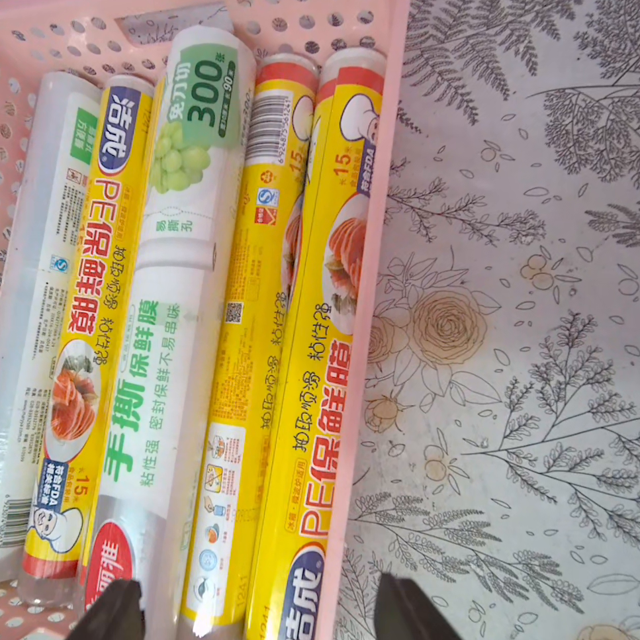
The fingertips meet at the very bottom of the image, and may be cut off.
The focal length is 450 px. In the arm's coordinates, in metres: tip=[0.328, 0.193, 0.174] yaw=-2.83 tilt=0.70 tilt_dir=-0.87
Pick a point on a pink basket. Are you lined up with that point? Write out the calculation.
Pink basket: pixel (313, 8)
Going straight down, the gripper lands at: (324, 531)
Offset right in the picture ≈ -0.002 m
Offset up in the picture ≈ 0.233 m
Picture right, in the arm's axes = (cos(yaw), sin(yaw)) = (cos(-2.83), sin(-2.83)) = (-0.952, -0.307)
Picture up, in the arm's axes = (-sin(yaw), cos(yaw)) = (0.307, -0.952)
Move = offset right × picture right + offset up × picture up = -0.002 × (-0.952, -0.307) + 0.233 × (0.307, -0.952) = (0.073, -0.221) m
New position = tip + move = (0.328, 0.193) + (0.073, -0.221) = (0.401, -0.028) m
Distance to move = √(0.073² + (-0.221)²) = 0.233 m
Lined up (within 0.02 m)? 0.233 ≥ 0.02, so no
